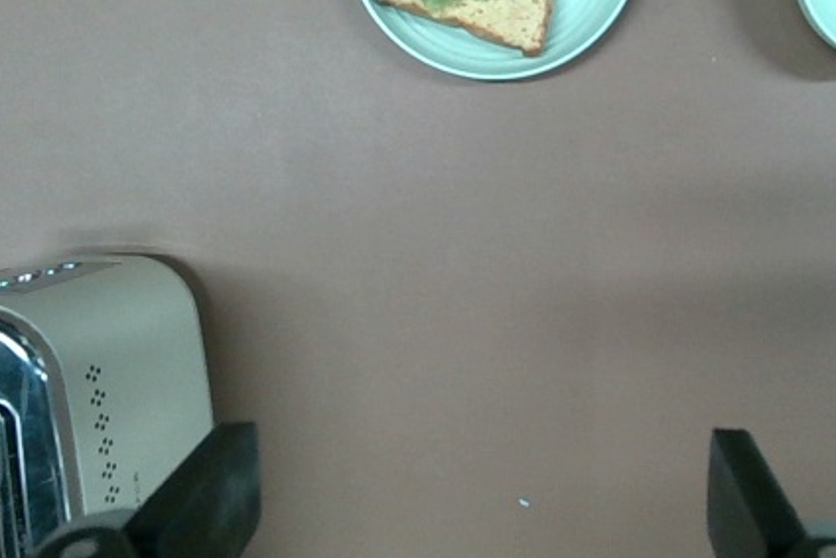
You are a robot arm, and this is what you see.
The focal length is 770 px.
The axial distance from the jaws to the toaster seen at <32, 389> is 8 inches.
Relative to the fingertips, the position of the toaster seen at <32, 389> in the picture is higher.
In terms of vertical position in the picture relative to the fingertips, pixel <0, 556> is further down.
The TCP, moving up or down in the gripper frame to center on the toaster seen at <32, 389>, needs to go 2 inches down.
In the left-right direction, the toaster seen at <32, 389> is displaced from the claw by 9 inches left.
